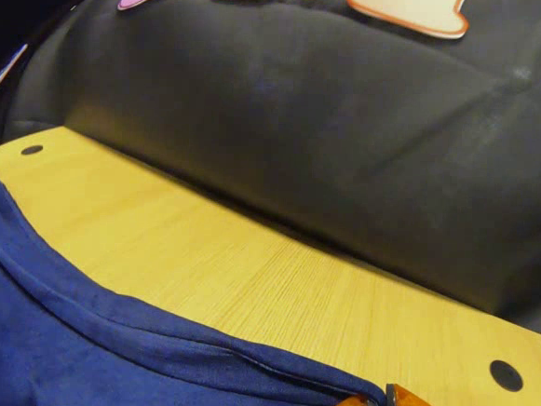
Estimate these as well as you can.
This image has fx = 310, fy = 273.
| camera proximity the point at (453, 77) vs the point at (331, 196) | the point at (453, 77) |
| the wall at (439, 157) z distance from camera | 29.1 centimetres |
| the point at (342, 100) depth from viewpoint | 31.5 centimetres |
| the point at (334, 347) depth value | 23.4 centimetres |
